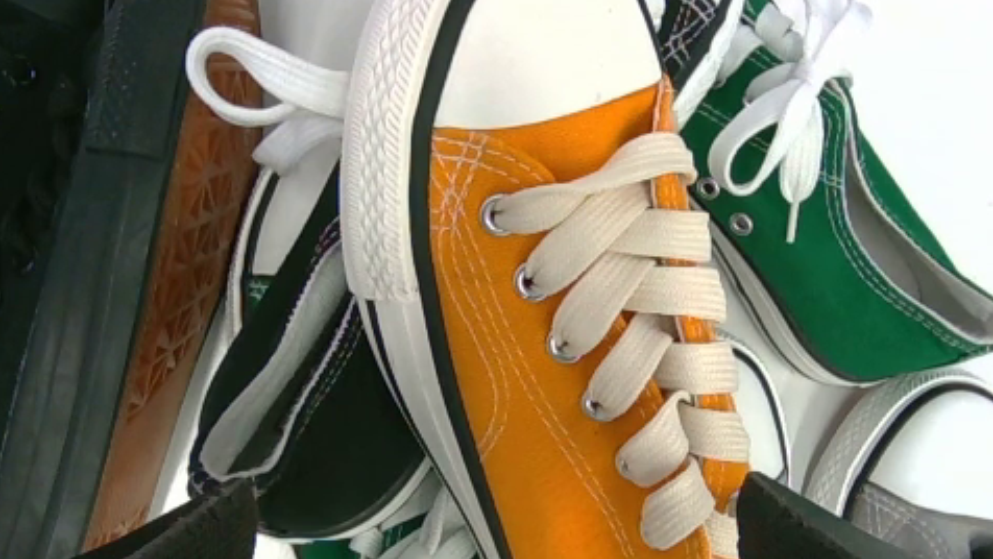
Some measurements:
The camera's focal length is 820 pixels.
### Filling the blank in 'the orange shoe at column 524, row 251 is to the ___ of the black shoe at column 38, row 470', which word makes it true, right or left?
right

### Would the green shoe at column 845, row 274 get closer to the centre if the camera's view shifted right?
yes

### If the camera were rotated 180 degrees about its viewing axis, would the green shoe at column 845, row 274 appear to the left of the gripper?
yes

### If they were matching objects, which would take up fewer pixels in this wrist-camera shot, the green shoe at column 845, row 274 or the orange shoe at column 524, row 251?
the green shoe

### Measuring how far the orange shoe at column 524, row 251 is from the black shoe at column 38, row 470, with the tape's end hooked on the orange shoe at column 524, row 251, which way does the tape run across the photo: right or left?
left

